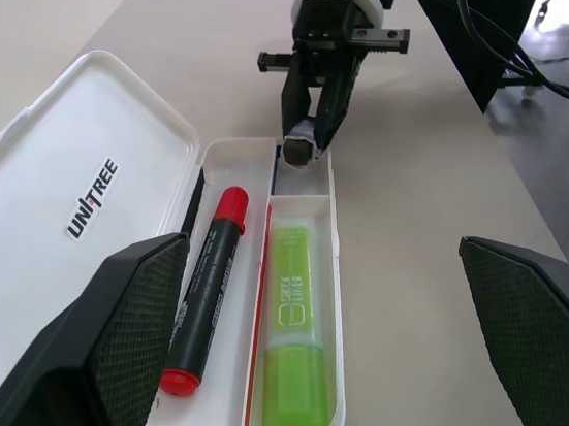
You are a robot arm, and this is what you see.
<question>Work out how far the surface at (128, 134) is from the camera's viewpoint. (in cm) No need to be exact. Answer in a sentence.</question>
<answer>As far as I can tell, the surface at (128, 134) is 24 cm from the camera.</answer>
<question>Check which of the surface at (134, 398) and the surface at (421, 93) is farther from the camera. Answer in a sentence.</question>
<answer>Looking at the surface at (134, 398) and the surface at (421, 93), the one further back is the surface at (421, 93).</answer>
<question>What distance is the surface at (244, 368) from the camera at (cm)? No need to be exact. Answer in a sentence.</question>
<answer>From the lens, the surface at (244, 368) is about 18 cm away.</answer>
<question>Tell me the distance from the viewpoint to the surface at (296, 221). (in cm) No need to be exact. Answer in a sentence.</question>
<answer>From the lens, the surface at (296, 221) is about 24 cm away.</answer>
